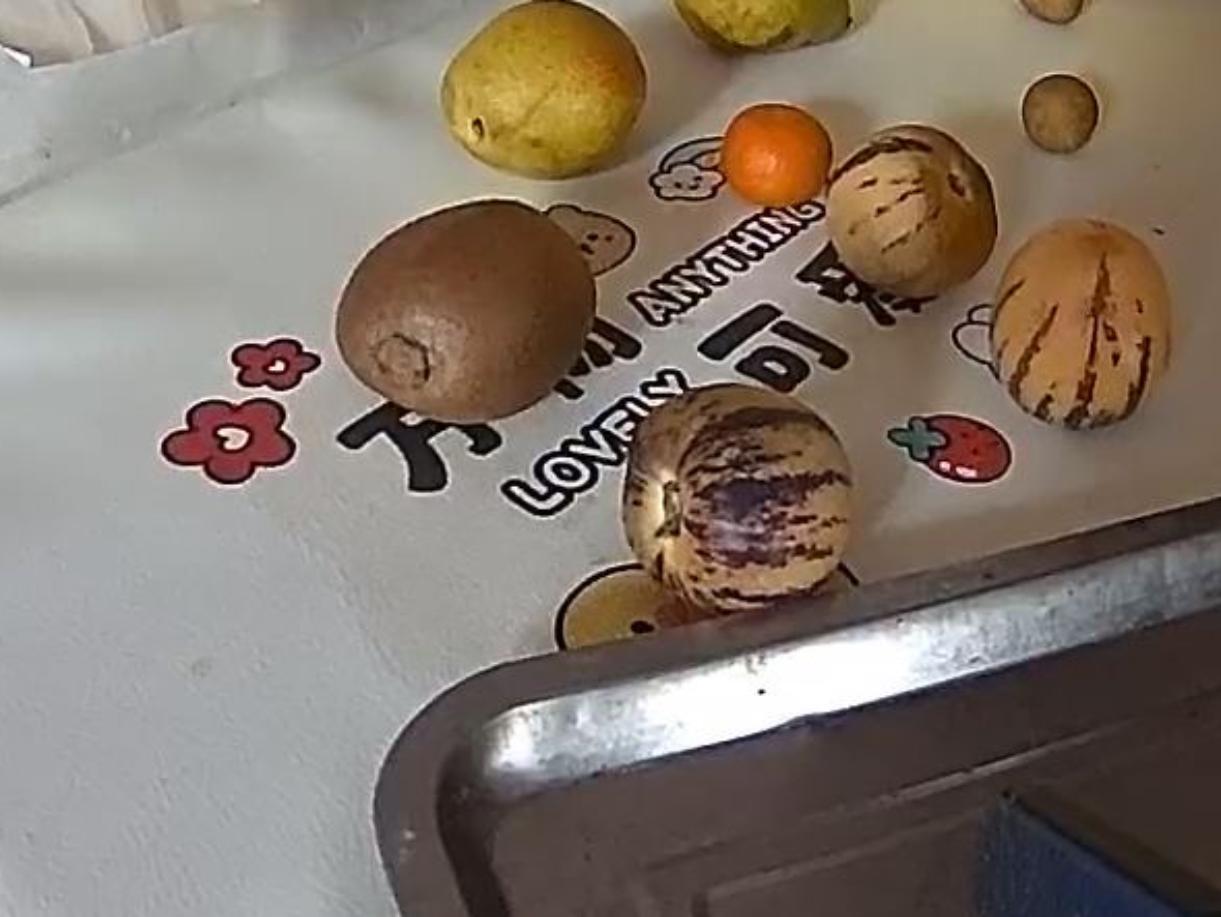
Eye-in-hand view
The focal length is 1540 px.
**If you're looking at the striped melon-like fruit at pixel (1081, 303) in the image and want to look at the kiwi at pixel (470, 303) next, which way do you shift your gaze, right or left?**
Left.

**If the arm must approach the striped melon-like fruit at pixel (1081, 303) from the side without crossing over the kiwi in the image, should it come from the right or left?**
Right.

